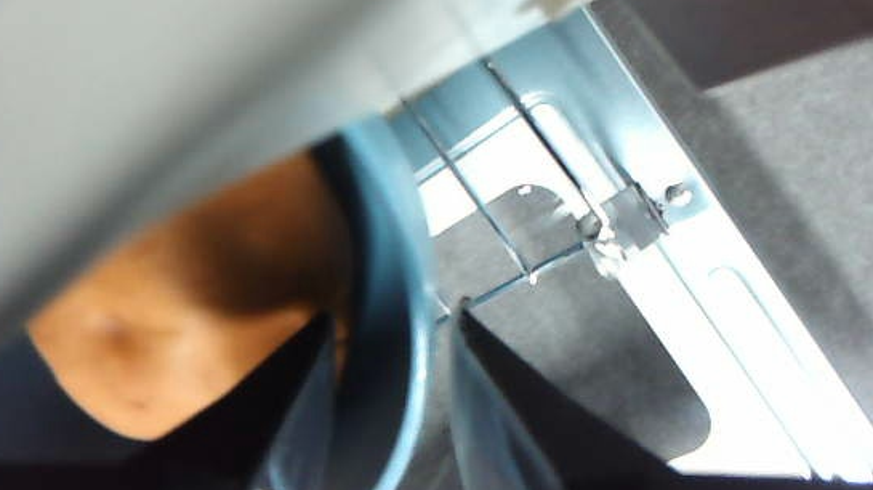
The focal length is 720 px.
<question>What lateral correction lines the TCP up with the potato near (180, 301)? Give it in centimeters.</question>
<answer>4.1 to the left</answer>
